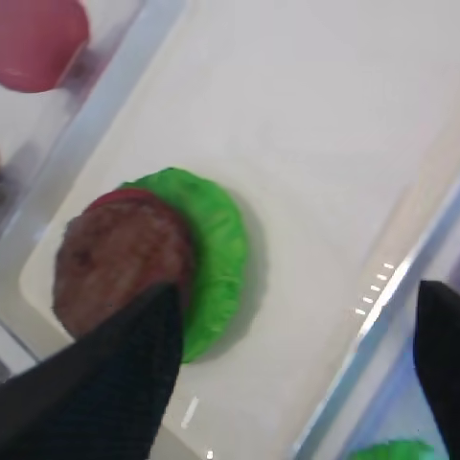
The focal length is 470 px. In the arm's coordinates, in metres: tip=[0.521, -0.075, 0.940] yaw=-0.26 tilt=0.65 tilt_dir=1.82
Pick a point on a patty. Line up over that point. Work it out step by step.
Patty: at (120, 264)
Going straight down, the gripper lands at: (387, 306)
Gap right in the picture ≈ -0.145 m
Gap up in the picture ≈ 0.024 m
Picture right, in the arm's axes = (cos(yaw), sin(yaw)) = (cos(-0.26), sin(-0.26)) = (0.966, -0.257)
Picture up, in the arm's axes = (-sin(yaw), cos(yaw)) = (0.257, 0.966)
Move = gap right × picture right + gap up × picture up = -0.145 × (0.966, -0.257) + 0.024 × (0.257, 0.966) = (-0.134, 0.060) m
New position = tip + move = (0.521, -0.075) + (-0.134, 0.060) = (0.387, -0.015) m
Distance to move = √((-0.134)² + 0.060²) = 0.147 m
Lined up already (within 0.02 m)? 0.147 ≥ 0.02, so no
